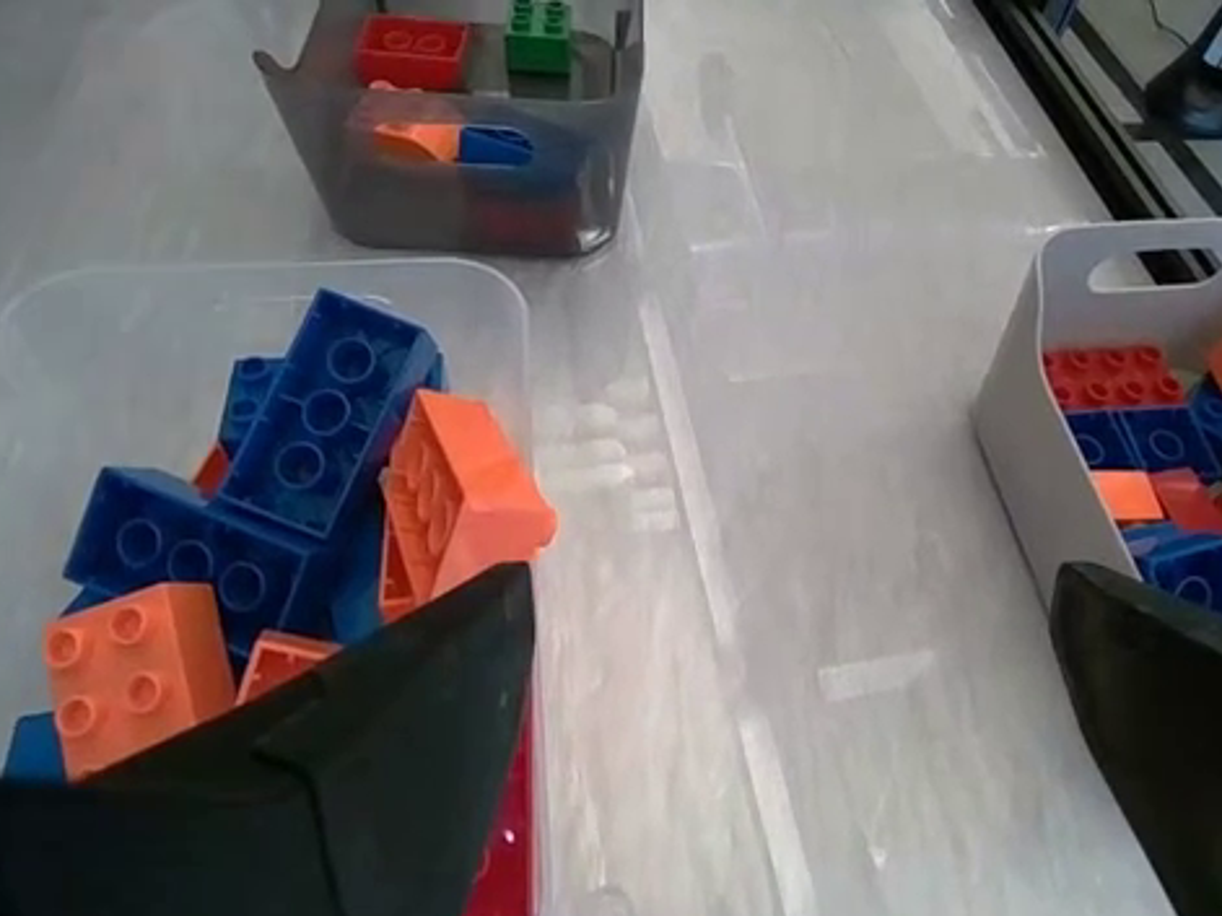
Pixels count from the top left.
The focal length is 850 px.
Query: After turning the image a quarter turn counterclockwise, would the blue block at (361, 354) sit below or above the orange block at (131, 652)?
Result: Above.
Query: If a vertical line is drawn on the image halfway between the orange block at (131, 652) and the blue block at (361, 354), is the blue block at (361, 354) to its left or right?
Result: Right.
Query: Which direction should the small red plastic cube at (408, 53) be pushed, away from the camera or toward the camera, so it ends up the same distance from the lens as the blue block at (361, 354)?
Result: Toward the camera.
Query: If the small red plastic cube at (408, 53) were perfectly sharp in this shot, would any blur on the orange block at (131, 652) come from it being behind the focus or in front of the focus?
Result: In front of the focus.
